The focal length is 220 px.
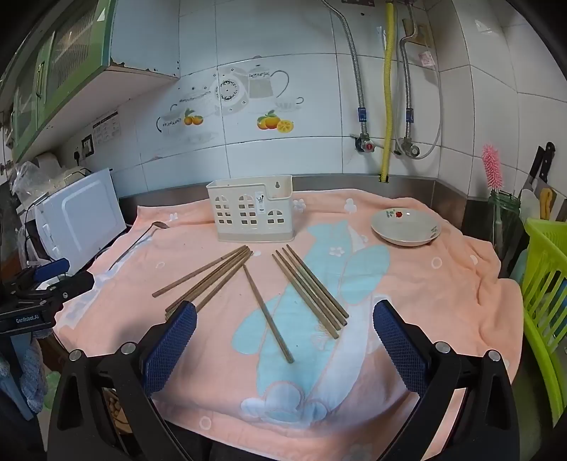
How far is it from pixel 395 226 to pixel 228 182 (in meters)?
0.440

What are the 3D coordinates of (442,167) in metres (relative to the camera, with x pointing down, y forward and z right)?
(-0.227, 0.511, 0.488)

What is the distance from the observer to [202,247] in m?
0.513

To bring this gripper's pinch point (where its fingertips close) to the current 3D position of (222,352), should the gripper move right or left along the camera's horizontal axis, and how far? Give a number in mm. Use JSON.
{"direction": "left", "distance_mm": 84}

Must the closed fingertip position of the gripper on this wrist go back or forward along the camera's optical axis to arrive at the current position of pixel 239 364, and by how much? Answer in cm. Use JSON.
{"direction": "forward", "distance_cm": 11.7}

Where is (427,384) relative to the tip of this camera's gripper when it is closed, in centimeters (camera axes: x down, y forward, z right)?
(1.3, -7.9, 4.8)

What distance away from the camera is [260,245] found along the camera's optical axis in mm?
502

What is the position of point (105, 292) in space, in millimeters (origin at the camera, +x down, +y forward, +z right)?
(118, 370, -411)

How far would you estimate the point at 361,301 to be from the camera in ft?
1.067

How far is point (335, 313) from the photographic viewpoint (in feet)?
1.008

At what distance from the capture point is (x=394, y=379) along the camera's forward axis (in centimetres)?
19.9

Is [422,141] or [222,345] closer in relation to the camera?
[222,345]

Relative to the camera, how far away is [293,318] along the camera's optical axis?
12.32 inches

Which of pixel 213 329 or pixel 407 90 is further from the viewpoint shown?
pixel 407 90

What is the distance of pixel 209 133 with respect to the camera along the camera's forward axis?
558 millimetres

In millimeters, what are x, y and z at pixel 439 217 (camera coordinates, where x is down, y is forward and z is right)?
(-61, 464, 412)

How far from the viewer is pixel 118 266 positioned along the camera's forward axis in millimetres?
450

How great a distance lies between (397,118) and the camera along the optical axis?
46.6 centimetres

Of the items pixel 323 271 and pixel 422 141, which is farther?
pixel 422 141

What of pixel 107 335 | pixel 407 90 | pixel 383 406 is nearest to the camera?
pixel 383 406

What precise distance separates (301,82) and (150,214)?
0.640 meters

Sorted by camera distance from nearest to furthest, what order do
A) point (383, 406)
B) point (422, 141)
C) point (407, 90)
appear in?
point (383, 406), point (407, 90), point (422, 141)

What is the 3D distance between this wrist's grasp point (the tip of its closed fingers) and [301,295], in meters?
0.232

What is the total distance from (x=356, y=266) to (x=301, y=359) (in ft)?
0.726

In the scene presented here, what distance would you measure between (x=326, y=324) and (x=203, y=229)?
44.7 centimetres

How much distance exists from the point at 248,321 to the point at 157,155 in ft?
2.006

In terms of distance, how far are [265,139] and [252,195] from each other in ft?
0.696
